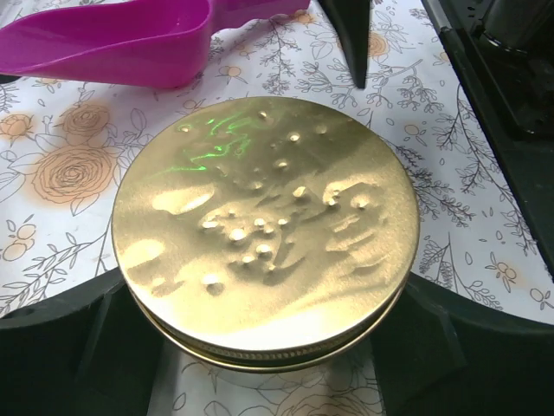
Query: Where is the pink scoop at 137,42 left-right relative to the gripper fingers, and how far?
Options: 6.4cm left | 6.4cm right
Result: 6.4cm left
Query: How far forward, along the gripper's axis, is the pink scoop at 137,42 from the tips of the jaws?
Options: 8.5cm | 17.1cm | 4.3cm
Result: 8.5cm
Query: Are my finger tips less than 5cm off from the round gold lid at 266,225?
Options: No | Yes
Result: No
